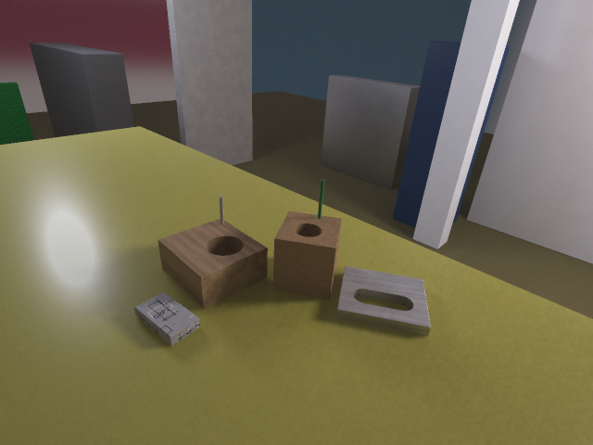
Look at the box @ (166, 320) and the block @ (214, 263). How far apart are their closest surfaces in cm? 1.7 cm
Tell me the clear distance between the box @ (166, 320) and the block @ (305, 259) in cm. 9.1 cm
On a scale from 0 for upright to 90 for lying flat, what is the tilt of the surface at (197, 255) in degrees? 90 deg
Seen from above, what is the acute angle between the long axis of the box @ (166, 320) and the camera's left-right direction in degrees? 38 deg
